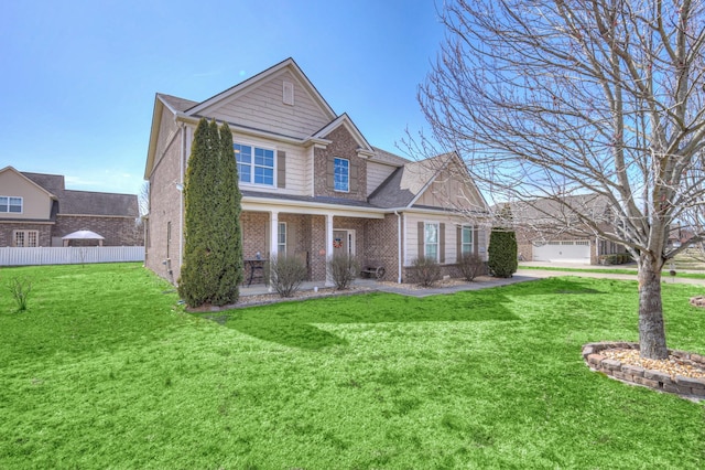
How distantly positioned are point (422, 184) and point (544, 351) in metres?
9.54

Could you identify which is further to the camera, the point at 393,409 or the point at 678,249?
the point at 678,249

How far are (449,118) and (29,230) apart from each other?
33.1 m

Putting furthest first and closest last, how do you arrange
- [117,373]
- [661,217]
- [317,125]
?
[317,125] → [117,373] → [661,217]

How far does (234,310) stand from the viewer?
27.0 feet

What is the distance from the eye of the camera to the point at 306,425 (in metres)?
2.98

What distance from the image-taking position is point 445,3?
3.58 metres

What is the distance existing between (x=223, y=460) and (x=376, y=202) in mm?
12860

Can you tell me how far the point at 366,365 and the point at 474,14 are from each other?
4.50m

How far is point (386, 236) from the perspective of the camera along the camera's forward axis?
13711mm

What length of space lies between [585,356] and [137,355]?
6.81m

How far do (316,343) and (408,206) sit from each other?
8353 millimetres

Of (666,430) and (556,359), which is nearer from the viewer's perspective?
(666,430)

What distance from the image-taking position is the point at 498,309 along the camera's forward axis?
8.35 metres

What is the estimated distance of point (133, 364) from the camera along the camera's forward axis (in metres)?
4.54

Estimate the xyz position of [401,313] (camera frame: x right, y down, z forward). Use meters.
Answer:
(1.21, 1.94, 7.72)

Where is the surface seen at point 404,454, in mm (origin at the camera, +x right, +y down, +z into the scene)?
(427, 1784, 2562)

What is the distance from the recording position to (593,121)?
326cm

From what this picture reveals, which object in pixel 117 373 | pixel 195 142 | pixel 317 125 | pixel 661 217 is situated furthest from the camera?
pixel 317 125

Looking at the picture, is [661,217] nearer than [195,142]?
Yes

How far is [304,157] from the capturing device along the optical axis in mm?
13508

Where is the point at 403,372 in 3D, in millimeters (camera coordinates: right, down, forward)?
(690, 1847, 4230)

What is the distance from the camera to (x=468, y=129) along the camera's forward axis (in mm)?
3898
